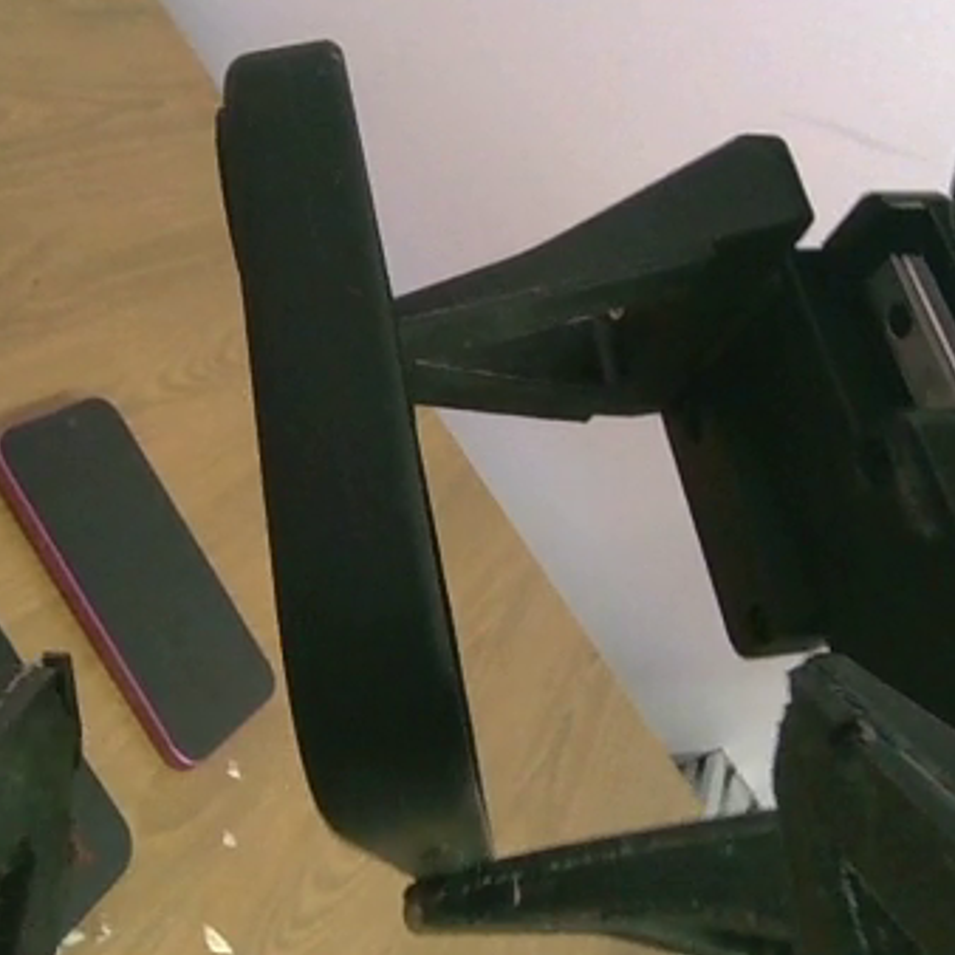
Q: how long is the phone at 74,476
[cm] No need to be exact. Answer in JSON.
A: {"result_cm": 14}
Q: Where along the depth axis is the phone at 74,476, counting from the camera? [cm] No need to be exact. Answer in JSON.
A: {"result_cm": 43}
